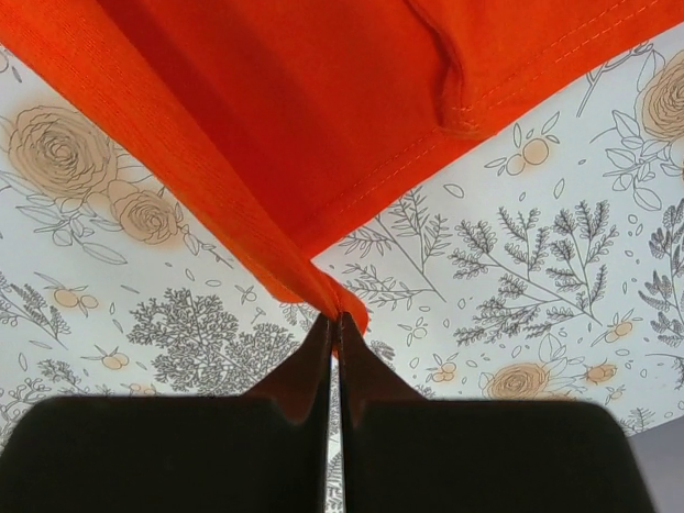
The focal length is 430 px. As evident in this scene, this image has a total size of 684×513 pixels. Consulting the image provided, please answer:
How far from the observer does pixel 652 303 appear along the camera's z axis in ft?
0.819

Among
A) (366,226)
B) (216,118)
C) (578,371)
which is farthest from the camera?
(578,371)

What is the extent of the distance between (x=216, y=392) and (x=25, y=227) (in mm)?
135

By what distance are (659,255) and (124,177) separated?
0.270 m

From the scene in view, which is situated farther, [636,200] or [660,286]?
[660,286]

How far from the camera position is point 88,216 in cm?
19.3

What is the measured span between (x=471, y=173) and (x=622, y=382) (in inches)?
7.87

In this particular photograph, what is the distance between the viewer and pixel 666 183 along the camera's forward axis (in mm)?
208

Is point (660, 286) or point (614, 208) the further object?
point (660, 286)

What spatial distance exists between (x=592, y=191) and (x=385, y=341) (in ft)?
0.430

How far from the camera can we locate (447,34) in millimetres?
150

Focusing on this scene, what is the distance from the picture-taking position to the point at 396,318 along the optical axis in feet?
0.788

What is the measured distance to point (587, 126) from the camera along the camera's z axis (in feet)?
0.621

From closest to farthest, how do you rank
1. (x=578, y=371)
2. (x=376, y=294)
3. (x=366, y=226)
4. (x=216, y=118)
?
(x=216, y=118), (x=366, y=226), (x=376, y=294), (x=578, y=371)

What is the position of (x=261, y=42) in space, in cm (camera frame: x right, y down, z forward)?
(-3.0, -7.8, 15.8)

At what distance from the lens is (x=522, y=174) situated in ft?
0.653

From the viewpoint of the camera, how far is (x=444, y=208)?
8.08 inches

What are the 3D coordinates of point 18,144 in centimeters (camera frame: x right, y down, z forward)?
(-13.2, -4.6, 17.4)

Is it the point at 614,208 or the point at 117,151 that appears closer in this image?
the point at 117,151

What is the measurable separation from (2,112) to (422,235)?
18.4cm

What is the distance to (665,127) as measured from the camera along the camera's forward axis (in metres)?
0.192

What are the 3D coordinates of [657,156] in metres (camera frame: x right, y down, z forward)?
(0.146, -0.046, 0.200)
